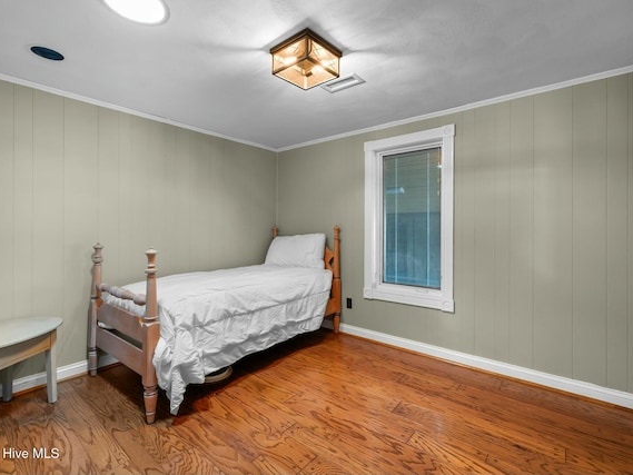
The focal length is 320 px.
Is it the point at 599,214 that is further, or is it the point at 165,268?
the point at 165,268

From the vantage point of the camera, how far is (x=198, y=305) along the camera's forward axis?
7.03 feet

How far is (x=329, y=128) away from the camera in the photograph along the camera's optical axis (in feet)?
11.3

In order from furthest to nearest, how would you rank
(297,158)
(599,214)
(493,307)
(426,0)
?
(297,158) → (493,307) → (599,214) → (426,0)

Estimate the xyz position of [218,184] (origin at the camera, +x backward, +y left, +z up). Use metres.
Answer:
(-3.58, 1.10, 0.60)

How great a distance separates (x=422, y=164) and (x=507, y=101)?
86cm

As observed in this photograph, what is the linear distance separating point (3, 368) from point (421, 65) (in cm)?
336

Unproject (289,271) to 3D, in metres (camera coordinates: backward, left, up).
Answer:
(-3.25, 0.27, -0.35)

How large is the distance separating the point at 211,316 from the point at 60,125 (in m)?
1.93

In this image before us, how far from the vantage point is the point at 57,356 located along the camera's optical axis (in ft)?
8.16

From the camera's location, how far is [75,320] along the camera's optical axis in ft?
8.47

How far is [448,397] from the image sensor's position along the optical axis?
7.58 ft

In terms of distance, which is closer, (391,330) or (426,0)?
(426,0)

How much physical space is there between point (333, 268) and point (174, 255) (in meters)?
1.68

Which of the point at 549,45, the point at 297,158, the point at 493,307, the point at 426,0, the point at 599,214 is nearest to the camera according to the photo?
the point at 426,0

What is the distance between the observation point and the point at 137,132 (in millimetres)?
2907

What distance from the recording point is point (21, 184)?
7.59ft

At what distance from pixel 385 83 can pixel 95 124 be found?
2.38 meters

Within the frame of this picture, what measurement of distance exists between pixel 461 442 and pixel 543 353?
1183 millimetres

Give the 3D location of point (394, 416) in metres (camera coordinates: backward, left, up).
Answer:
(-2.06, -0.50, -1.15)

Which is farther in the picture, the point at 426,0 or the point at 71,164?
the point at 71,164

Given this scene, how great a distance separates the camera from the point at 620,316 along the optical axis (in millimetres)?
2218

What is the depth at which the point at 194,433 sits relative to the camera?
74.2 inches
